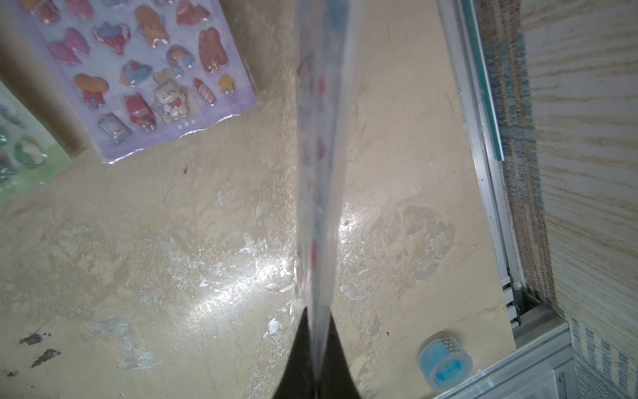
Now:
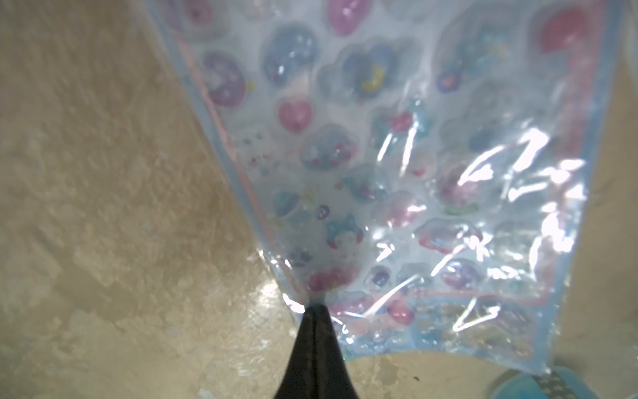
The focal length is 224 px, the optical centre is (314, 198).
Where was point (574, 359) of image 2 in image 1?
[459, 334]
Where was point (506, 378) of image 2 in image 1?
[429, 342]
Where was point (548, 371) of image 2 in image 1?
[447, 338]
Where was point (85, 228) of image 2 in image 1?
[277, 204]
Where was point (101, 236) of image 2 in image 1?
[282, 210]
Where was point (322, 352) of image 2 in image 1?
on the gripper
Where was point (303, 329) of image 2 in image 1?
on the gripper
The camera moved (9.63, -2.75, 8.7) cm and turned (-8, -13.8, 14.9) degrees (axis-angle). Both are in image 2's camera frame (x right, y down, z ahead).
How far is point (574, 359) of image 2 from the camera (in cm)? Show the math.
Match in image 1: (459, 334)
Lens distortion: small, but non-square pixels can throw off triangulation
Estimated depth ≈ 12.2 cm
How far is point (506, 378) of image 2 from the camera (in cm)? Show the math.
Match in image 1: (429, 342)
Lens distortion: small, but non-square pixels can throw off triangulation
Estimated depth ≈ 12.7 cm
